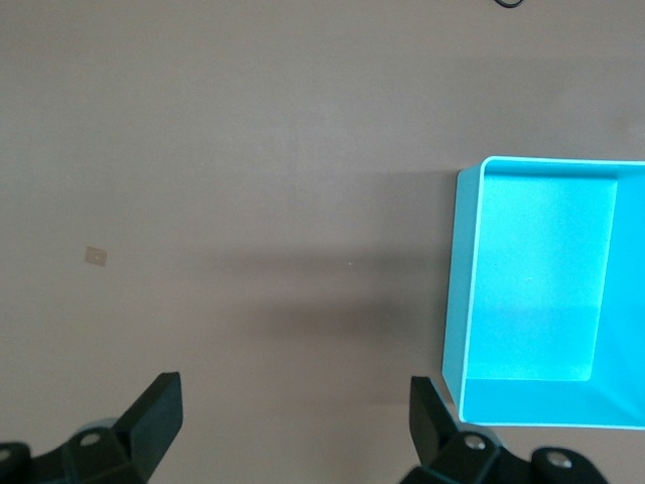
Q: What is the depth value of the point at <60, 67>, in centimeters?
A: The range from the camera to the point at <60, 67> is 50.0 cm.
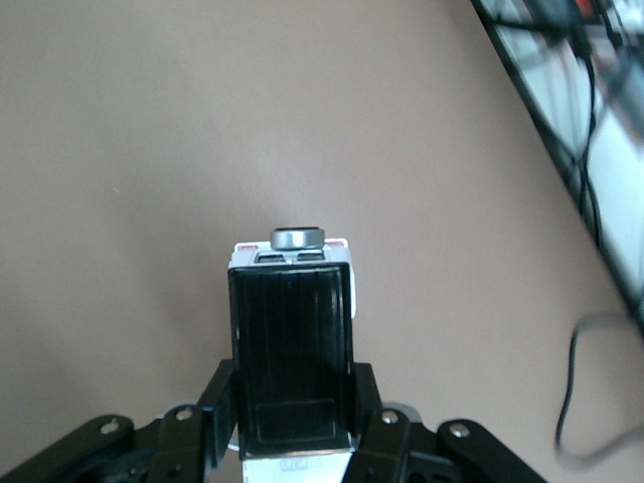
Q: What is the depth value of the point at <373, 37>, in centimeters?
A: The range from the camera to the point at <373, 37> is 31.2 cm.
